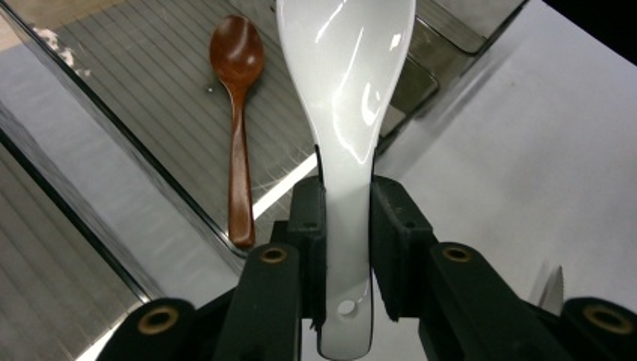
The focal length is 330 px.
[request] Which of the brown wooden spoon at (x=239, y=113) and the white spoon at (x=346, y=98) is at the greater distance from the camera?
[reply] brown wooden spoon
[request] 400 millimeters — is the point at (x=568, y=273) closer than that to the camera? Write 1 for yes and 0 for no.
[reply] 1
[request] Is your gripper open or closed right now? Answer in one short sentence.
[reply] It is closed around the handle of a white spoon.
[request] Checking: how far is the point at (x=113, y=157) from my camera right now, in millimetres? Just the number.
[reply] 214
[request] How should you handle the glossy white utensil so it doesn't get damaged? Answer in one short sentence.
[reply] Keep a steady, gentle grip on its handle and set it down softly, since its smooth surface could slip or chip.
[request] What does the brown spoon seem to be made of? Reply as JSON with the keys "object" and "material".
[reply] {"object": "brown spoon", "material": "wood"}
